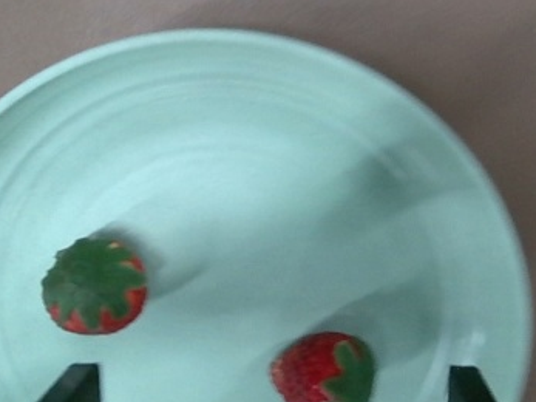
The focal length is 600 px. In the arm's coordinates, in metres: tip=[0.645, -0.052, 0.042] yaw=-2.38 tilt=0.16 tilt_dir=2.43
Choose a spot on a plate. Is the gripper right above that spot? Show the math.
Plate: at (294, 200)
Going straight down, the gripper lands at: (281, 306)
Offset right in the picture ~ 0.005 m
Offset up in the picture ~ 0.038 m
Picture right, in the arm's axes = (cos(yaw), sin(yaw)) = (cos(-2.38), sin(-2.38)) = (-0.724, -0.690)
Picture up, in the arm's axes = (-sin(yaw), cos(yaw)) = (0.690, -0.724)
Move = offset right * picture right + offset up * picture up = 0.005 * (-0.724, -0.690) + 0.038 * (0.690, -0.724) = (0.023, -0.031) m
Target = tip + move = (0.645, -0.052) + (0.023, -0.031) = (0.668, -0.083) m
Distance to move = sqrt(0.023**2 + (-0.031)**2) = 0.039 m
Lined up (within 0.02 m)? 0.039 >= 0.02, so no
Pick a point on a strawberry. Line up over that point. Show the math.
Strawberry: at (325, 371)
Going straight down, the gripper lands at: (281, 306)
Offset right in the picture ~ 0.014 m
Offset up in the picture ~ -0.015 m
Picture right, in the arm's axes = (cos(yaw), sin(yaw)) = (cos(-2.38), sin(-2.38)) = (-0.724, -0.690)
Picture up, in the arm's axes = (-sin(yaw), cos(yaw)) = (0.690, -0.724)
Move = offset right * picture right + offset up * picture up = 0.014 * (-0.724, -0.690) + (-0.015) * (0.690, -0.724) = (-0.020, 0.001) m
Target = tip + move = (0.645, -0.052) + (-0.020, 0.001) = (0.625, -0.051) m
Distance to move = sqrt((-0.020)**2 + 0.001**2) = 0.02002 m
Lined up already (within 0.02 m)? 0.02002 >= 0.02, so no
